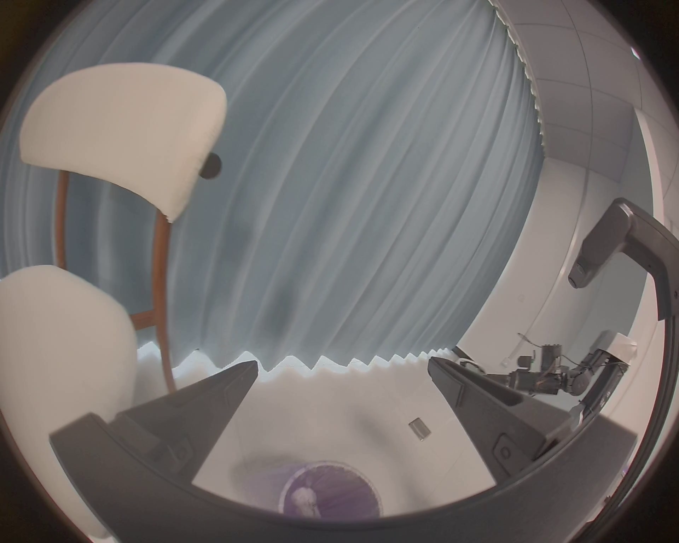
Comparing point x=333, y=359 and point x=280, y=202, the smaller distance from the camera belongs to point x=280, y=202.
Going straight from point x=383, y=282 to point x=232, y=153 covers 678 mm.
Point x=280, y=202 lies at a distance from point x=333, y=359 of about 771 mm.
The picture puts point x=493, y=245 at a depth of 1078 mm.
The camera sees point x=232, y=153 at a depth of 316 mm.
The camera's distance to point x=383, y=282 is greater than its distance to point x=280, y=307 by 182 mm.
